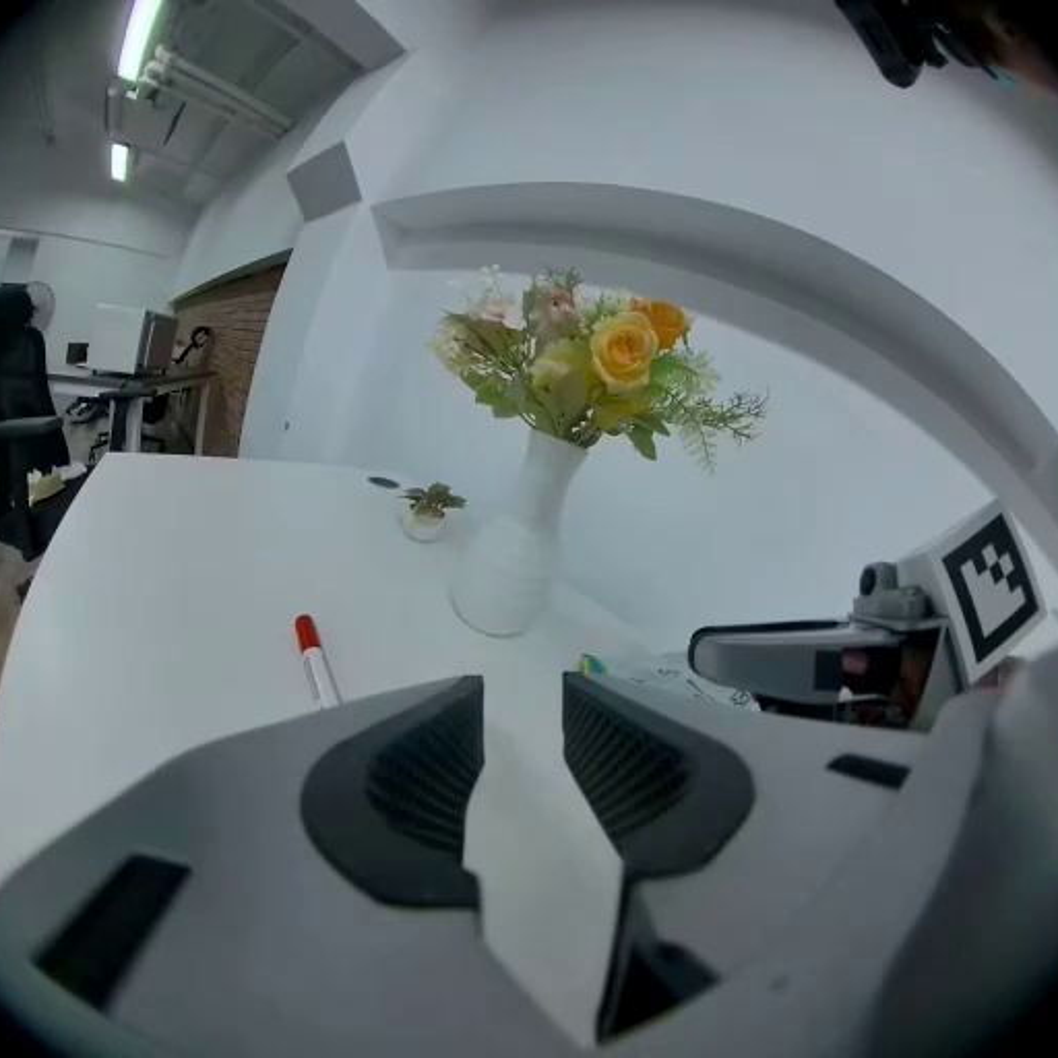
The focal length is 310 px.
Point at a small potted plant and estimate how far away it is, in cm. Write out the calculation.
Location: (424, 515)
Opposite edges: (432, 484), (432, 540)
Apparent span = 540 - 484 = 56 px
Real span ≈ 8.1 cm
Depth = focal length * real span / apparent span = 310 * 8.1 / 56 = 44.8 cm
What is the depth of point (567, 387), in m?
0.222
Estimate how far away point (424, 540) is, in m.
0.441
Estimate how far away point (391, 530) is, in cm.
44.5
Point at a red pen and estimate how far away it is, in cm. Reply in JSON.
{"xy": [308, 645], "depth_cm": 19.2}
